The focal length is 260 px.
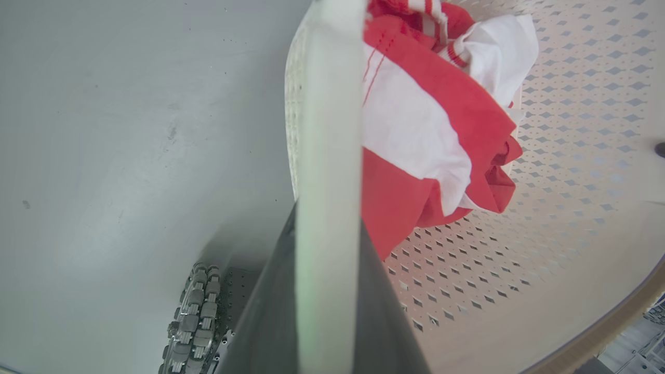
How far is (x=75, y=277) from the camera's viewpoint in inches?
16.61

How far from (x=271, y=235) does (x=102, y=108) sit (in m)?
0.339

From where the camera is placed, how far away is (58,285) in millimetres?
418

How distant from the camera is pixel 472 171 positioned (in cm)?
18.0

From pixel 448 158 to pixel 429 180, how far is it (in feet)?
0.064

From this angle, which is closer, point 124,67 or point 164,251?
point 124,67

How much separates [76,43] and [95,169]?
7.15 inches

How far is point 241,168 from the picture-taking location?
1.478ft

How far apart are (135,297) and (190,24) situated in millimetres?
490

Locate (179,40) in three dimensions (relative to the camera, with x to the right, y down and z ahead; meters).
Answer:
(-0.223, -0.203, 0.367)

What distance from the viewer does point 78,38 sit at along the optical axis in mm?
338

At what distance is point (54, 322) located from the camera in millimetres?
436

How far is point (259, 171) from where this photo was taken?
1.517 feet

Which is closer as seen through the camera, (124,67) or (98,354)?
(124,67)

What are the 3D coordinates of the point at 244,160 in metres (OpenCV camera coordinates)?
(-0.152, -0.032, 0.448)

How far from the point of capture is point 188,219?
449mm

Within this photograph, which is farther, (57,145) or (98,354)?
(98,354)

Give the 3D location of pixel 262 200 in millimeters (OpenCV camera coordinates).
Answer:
(-129, 41, 482)

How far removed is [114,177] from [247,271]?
26.8 cm

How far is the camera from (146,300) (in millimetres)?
472

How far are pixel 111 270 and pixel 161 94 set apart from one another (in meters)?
0.326
